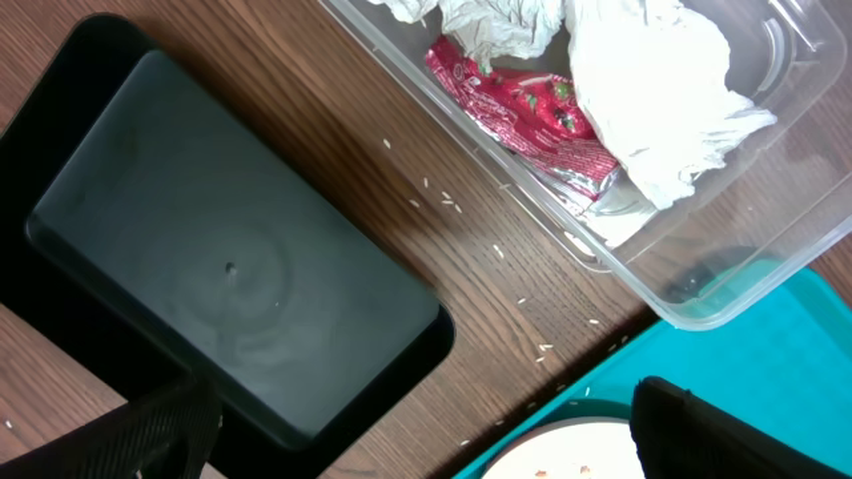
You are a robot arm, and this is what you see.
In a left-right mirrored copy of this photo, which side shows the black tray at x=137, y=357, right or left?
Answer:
Right
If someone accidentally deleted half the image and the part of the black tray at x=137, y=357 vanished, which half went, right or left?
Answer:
Left
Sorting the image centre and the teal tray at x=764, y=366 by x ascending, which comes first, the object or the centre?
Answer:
The centre
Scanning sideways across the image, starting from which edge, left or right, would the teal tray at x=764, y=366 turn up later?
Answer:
Left
